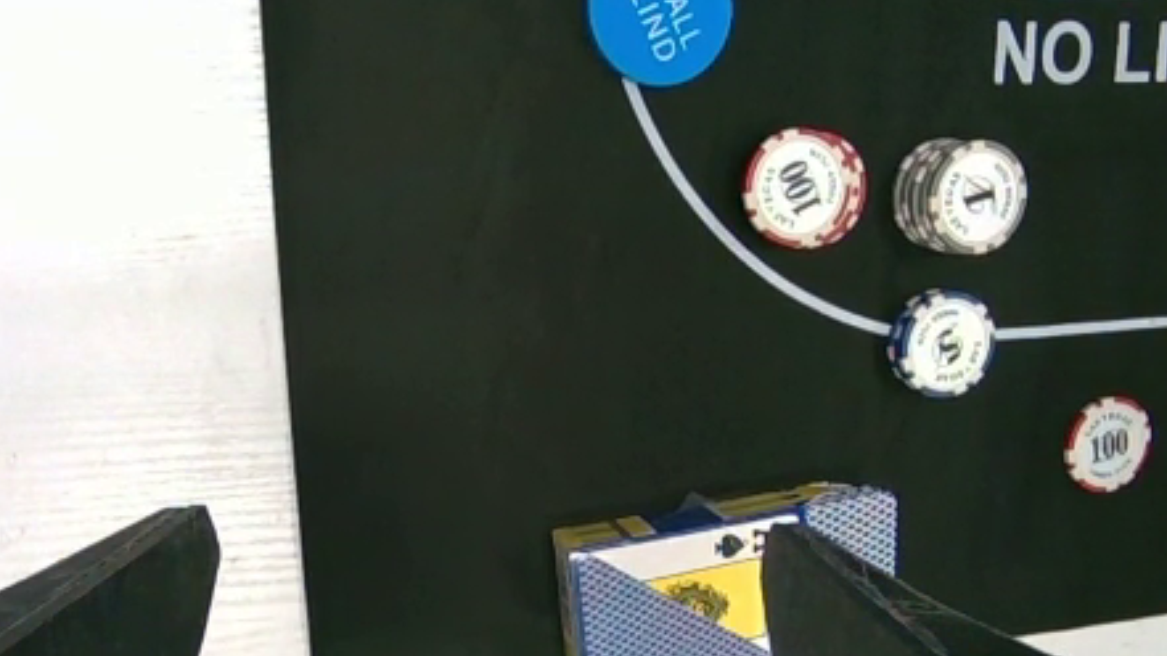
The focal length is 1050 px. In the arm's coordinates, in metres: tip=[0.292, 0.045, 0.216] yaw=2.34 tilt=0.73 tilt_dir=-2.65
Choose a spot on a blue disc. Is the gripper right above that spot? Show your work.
Blue disc: pixel (662, 6)
Where the gripper would land: (363, 358)
Error right in the image ≈ 0.100 m
Error up in the image ≈ 0.115 m
Image right, in the arm's axes = (cos(yaw), sin(yaw)) = (cos(2.34), sin(2.34)) = (-0.696, 0.718)
Image up, in the arm's axes = (-sin(yaw), cos(yaw)) = (-0.718, -0.696)
Move = error right × image right + error up × image up = 0.100 × (-0.696, 0.718) + 0.115 × (-0.718, -0.696) = (-0.152, -0.008) m
New position = tip + move = (0.292, 0.045) + (-0.152, -0.008) = (0.140, 0.037) m
Length of the move = √((-0.152)² + (-0.008)²) = 0.152 m
Lined up (within 0.02 m)? 0.152 ≥ 0.02, so no
